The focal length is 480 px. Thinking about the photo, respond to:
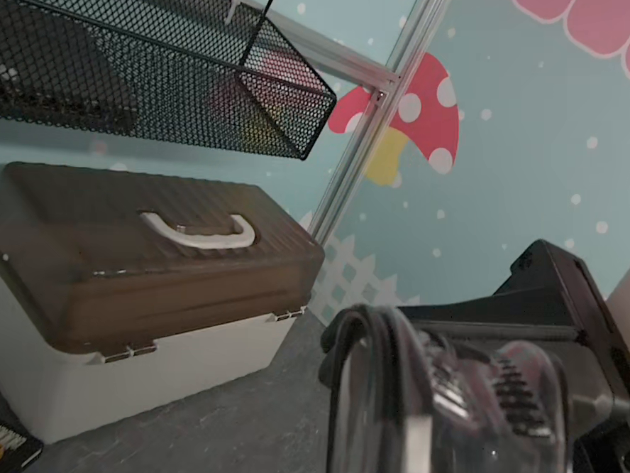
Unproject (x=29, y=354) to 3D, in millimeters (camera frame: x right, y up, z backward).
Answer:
(-256, -107, -521)

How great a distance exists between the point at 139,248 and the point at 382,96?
1.695 feet

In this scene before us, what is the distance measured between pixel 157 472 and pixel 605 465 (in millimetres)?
546

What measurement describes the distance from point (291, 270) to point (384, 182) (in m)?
0.325

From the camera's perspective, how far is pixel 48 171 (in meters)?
0.559

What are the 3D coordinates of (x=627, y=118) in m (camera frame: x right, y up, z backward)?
(0.451, 0.164, -0.622)

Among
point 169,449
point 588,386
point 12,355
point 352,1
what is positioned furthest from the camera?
point 352,1

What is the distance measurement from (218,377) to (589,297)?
603 millimetres

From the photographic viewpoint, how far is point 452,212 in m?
0.809

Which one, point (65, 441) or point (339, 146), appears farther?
point (339, 146)

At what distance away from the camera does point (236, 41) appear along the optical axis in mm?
622

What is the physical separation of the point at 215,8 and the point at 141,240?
248 mm

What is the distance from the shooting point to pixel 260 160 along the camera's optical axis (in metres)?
0.809

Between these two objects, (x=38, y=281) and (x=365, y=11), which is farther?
(x=365, y=11)

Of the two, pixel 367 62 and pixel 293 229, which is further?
pixel 367 62

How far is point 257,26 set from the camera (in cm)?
61.4

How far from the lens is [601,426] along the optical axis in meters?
0.123

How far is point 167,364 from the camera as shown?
23.10 inches

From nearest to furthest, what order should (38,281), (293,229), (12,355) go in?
(38,281) < (12,355) < (293,229)

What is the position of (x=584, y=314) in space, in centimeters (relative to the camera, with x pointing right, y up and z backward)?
(9.1, -2.4, -14.3)

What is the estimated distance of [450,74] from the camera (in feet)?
2.663

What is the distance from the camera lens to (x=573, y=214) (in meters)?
0.671
